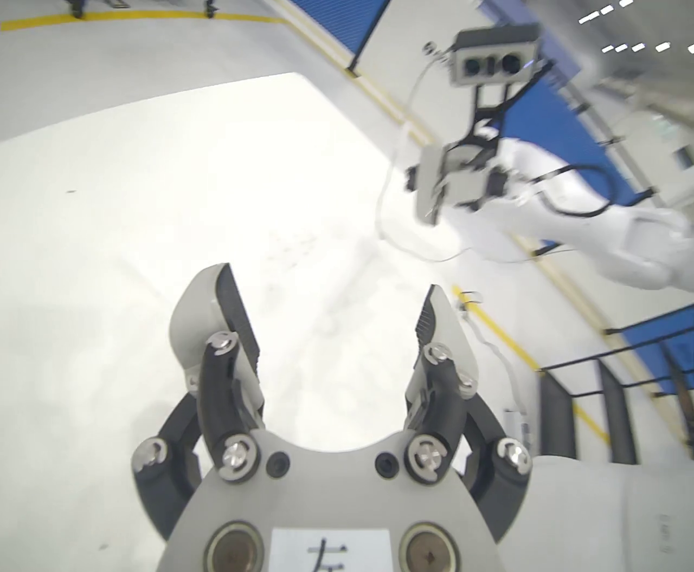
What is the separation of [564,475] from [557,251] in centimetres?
381.4

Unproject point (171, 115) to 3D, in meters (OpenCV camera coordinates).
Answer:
(-0.236, -0.244, 0.353)

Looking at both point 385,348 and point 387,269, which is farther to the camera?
point 387,269

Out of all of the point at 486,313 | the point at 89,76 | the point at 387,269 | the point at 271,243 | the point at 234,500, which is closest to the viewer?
the point at 234,500

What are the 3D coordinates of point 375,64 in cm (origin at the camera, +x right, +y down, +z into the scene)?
(39.3, -228.4, 255.5)

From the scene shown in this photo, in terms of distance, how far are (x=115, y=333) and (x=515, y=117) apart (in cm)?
330.5

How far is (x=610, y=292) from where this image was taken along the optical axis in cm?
314.8

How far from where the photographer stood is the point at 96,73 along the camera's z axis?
1133mm

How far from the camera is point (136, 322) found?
0.766 feet

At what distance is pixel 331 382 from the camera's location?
1.038ft

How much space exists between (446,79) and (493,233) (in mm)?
1609

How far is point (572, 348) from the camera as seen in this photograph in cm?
267.6

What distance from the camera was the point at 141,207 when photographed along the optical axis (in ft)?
0.914

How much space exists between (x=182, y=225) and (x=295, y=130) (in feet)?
1.048

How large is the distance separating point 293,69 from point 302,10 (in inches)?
42.68

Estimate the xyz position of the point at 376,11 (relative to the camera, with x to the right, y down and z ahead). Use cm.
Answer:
(36.9, -258.5, 225.3)

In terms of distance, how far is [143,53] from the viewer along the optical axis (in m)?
1.336

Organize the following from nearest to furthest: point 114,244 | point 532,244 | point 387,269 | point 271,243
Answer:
point 114,244 → point 271,243 → point 387,269 → point 532,244

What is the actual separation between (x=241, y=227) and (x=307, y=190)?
15.2 cm

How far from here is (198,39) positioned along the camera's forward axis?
162.9 cm

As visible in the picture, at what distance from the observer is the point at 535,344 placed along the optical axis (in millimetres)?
2226

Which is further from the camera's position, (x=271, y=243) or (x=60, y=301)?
(x=271, y=243)

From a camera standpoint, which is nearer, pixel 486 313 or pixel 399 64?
pixel 486 313
